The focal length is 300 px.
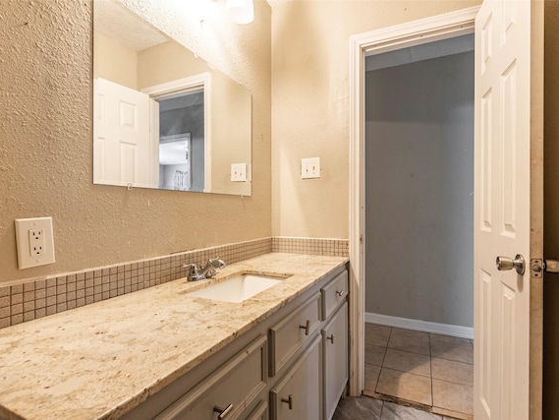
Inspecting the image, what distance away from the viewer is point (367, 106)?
2.91 metres

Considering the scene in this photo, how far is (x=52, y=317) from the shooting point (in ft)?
2.70

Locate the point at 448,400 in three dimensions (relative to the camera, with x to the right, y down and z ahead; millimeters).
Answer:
(962, 1085, 1727)

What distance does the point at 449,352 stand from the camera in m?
2.30

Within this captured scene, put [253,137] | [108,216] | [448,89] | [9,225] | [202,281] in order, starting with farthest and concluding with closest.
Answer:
[448,89], [253,137], [202,281], [108,216], [9,225]

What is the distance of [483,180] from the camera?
136cm

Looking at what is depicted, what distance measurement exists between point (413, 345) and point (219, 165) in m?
2.07

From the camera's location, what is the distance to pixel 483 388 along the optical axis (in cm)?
137

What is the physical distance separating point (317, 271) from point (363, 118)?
100 centimetres

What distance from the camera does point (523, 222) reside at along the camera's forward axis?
955 mm

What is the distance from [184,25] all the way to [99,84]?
22.3 inches

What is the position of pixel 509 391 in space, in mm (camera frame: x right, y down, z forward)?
(814, 643, 1075)

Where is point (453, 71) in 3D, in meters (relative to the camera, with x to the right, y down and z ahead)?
(1.49, -1.19, 2.59)

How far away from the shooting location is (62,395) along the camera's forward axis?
471mm

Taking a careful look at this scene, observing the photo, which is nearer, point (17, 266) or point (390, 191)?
point (17, 266)

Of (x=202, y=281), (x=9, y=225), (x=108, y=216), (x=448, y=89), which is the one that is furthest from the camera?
(x=448, y=89)

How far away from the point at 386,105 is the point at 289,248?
5.80 ft

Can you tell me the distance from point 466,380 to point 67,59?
2587mm

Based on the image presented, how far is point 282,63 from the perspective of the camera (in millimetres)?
2018

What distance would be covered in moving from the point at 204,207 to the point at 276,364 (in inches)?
31.5

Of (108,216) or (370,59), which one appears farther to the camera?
(370,59)

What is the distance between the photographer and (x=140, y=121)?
1140 millimetres

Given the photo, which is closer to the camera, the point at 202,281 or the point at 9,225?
the point at 9,225
